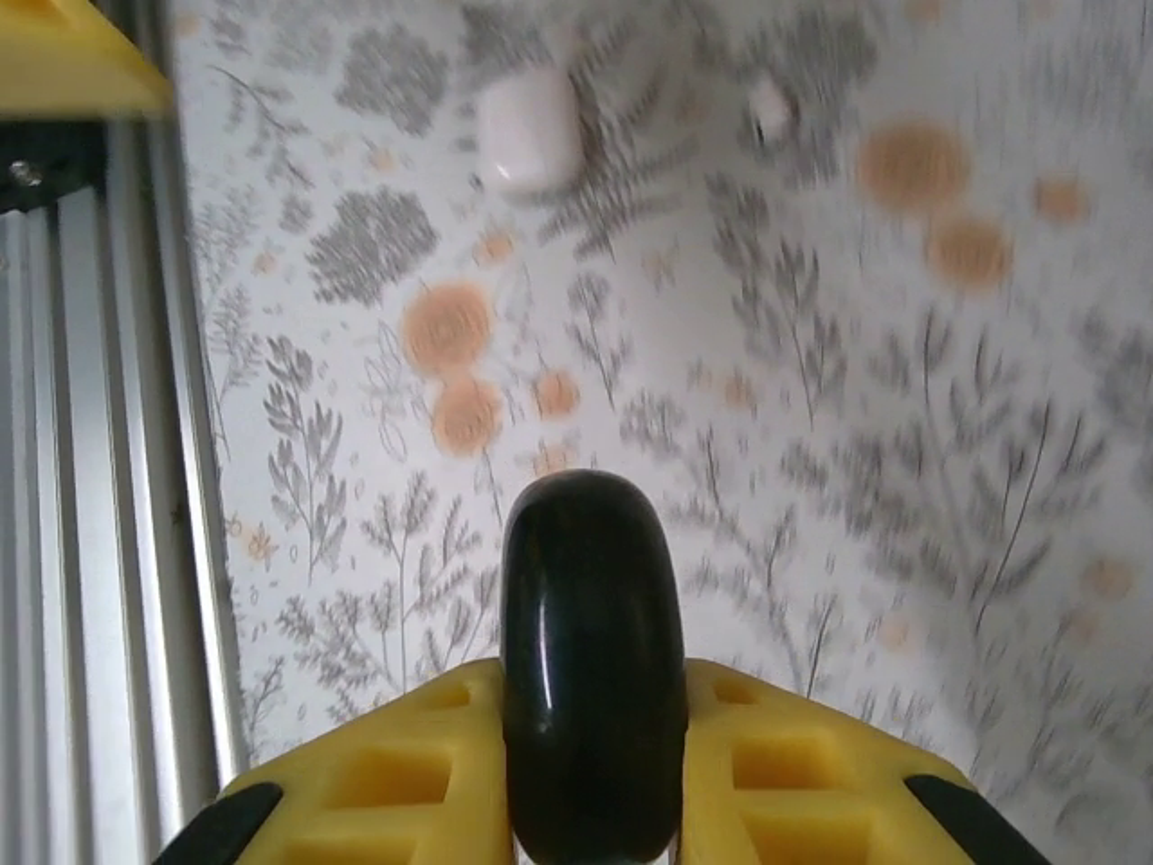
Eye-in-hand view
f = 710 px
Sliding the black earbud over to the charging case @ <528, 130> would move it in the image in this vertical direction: up.
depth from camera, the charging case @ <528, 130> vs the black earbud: farther
